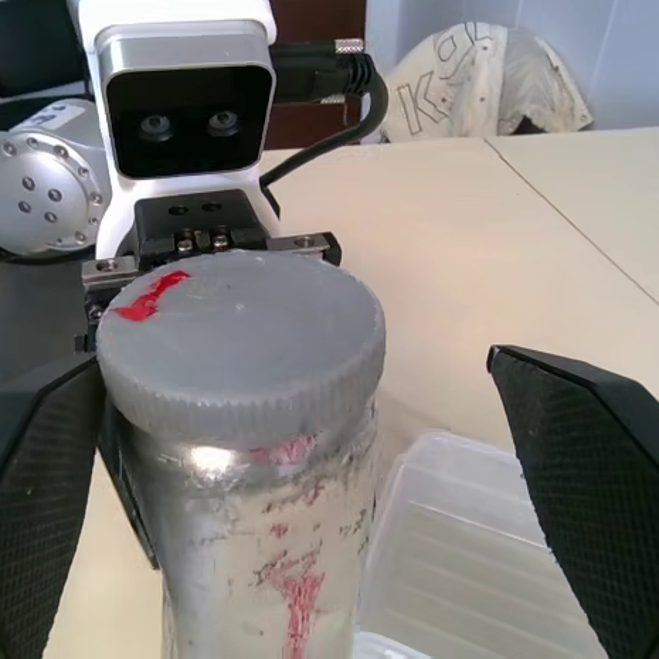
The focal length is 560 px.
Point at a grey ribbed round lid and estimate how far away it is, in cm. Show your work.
Location: (238, 347)
Endpoints: (98, 350), (383, 350)
Size in pixels = 383 - 98 = 285 px
True size ≈ 4.4 cm
Depth = focal length × true size / size in pixels = 560 × 4.4 / 285 = 8.6 cm
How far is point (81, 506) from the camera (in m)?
0.080
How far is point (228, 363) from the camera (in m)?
0.081
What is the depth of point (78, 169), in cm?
23.5
